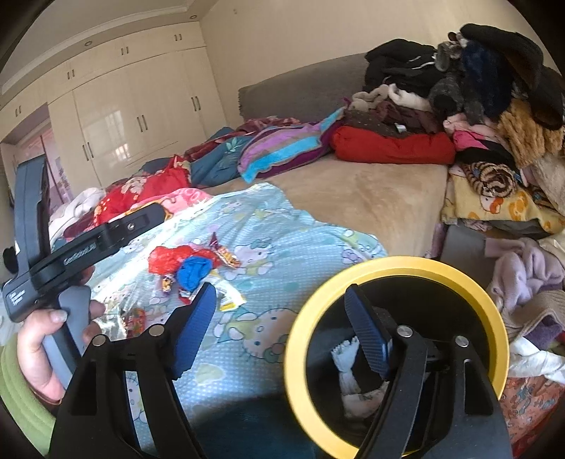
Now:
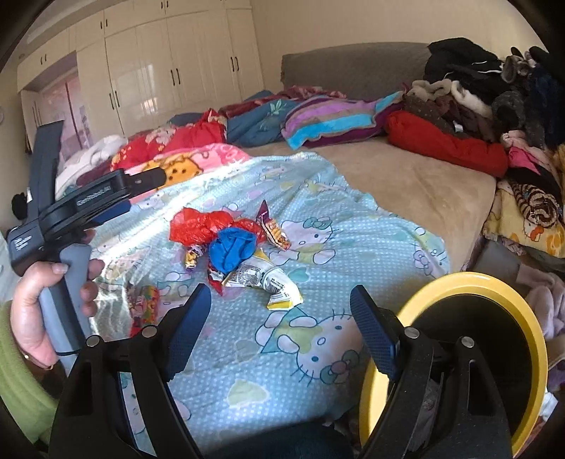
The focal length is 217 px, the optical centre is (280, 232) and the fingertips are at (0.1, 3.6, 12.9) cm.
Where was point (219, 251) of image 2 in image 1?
[183, 275]
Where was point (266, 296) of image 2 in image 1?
[220, 303]
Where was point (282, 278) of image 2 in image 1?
[226, 286]
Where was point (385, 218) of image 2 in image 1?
[314, 229]
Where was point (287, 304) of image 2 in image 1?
[232, 305]
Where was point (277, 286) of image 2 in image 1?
[223, 292]
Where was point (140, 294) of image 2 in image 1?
[131, 314]
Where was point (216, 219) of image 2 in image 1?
[181, 252]
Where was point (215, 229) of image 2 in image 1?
[181, 259]
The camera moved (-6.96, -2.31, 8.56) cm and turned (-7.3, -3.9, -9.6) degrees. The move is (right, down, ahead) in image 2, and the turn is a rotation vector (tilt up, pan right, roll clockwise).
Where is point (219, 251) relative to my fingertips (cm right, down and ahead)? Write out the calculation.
Same point in image 1: (183, 275)
Lens distortion: too large to triangulate
Estimated depth ≈ 27.6 cm
Right of the camera ≈ -8.1 cm
Down from the camera ≈ 2.5 cm
Offset = (right, down, depth) − fingertips = (-8.1, 2.5, 27.6) − (0.1, 3.6, 12.9) = (-8.2, -1.1, 14.7) cm
Would closing now pinch that exact spot? no
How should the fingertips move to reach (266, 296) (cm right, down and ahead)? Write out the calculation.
Same point in image 1: (220, 303)
Lens distortion: too large to triangulate
Estimated depth ≈ 25.8 cm
Right of the camera ≈ -1.7 cm
Down from the camera ≈ 7.9 cm
Offset = (right, down, depth) − fingertips = (-1.7, 7.9, 25.8) − (0.1, 3.6, 12.9) = (-1.8, 4.3, 12.9) cm
Would closing now pinch that exact spot? no
